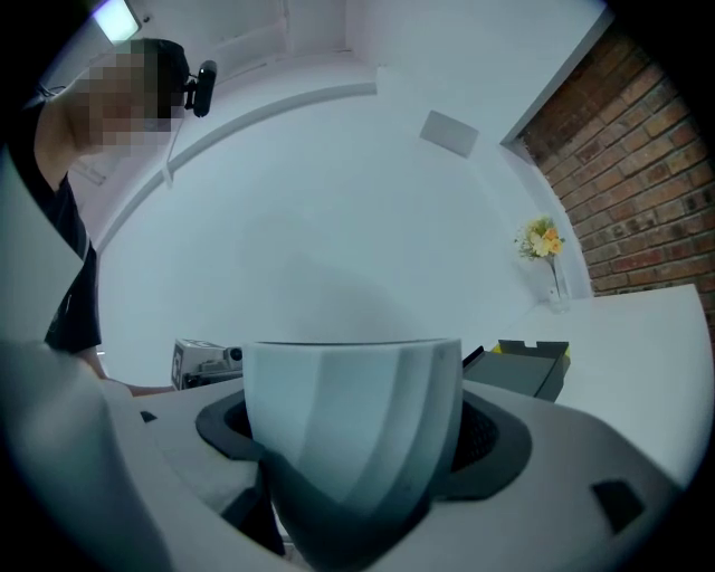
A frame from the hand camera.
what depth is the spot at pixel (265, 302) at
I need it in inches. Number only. 17.6
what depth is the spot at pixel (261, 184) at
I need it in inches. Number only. 19.6
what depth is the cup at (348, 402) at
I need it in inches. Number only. 2.2
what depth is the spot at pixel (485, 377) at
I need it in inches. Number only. 10.3
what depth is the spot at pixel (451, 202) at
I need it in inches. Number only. 20.4
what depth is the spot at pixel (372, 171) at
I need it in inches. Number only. 20.5
